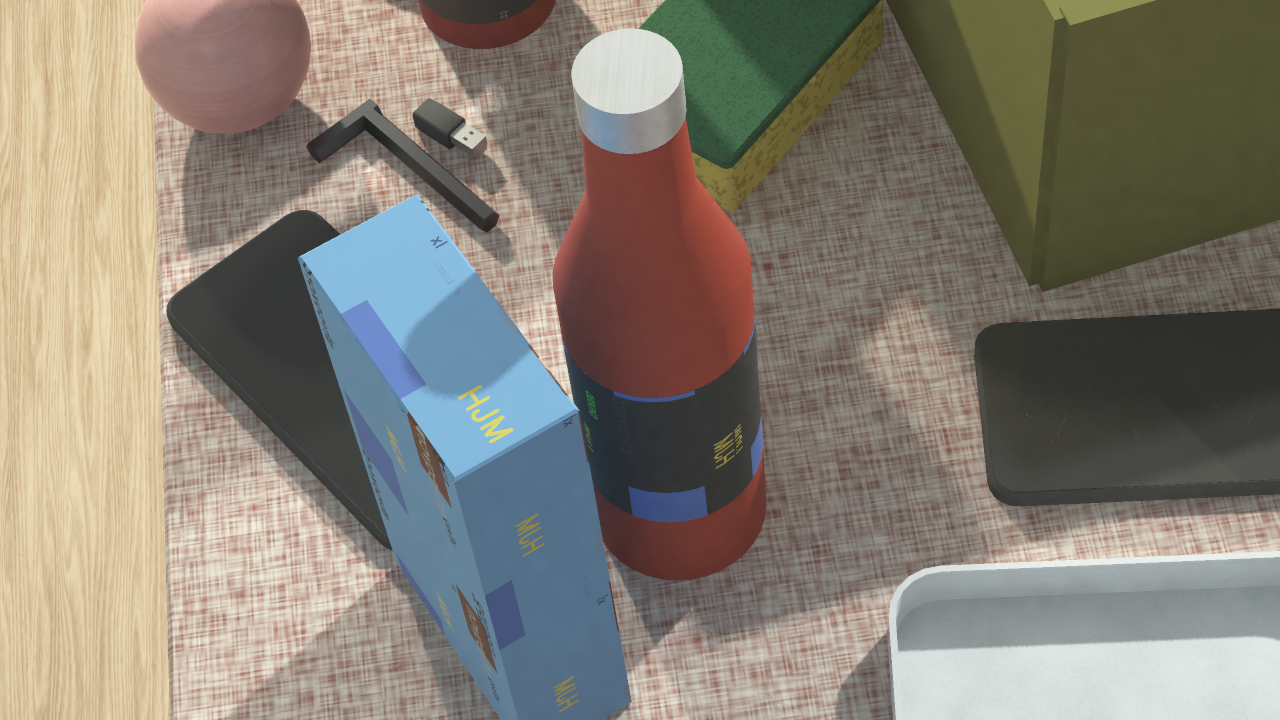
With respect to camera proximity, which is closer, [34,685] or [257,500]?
[257,500]

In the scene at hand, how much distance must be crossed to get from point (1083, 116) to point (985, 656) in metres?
0.181

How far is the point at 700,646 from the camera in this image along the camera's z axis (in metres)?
0.823

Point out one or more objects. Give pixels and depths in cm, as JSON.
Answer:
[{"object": "box", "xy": [472, 466], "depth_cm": 65.6}, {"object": "plug", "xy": [448, 128], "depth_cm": 94.3}]

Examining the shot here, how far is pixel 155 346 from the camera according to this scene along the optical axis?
1991mm

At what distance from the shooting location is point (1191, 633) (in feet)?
2.654

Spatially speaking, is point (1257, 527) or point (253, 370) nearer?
point (1257, 527)

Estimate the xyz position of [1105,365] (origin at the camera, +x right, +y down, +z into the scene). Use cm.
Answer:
(16.3, 0.2, 86.3)

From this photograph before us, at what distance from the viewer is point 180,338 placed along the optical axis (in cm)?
91.0

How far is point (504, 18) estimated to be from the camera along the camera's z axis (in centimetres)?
96.4

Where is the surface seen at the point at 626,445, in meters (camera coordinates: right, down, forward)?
(-0.004, 0.027, 0.770)

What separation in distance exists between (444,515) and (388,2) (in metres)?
0.354

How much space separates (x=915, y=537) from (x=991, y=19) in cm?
17.9

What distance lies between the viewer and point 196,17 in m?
0.911

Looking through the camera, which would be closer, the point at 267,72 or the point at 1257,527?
the point at 1257,527

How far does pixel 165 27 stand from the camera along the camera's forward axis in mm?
915

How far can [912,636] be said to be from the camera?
81.6 cm

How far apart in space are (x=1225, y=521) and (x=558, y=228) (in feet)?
0.877
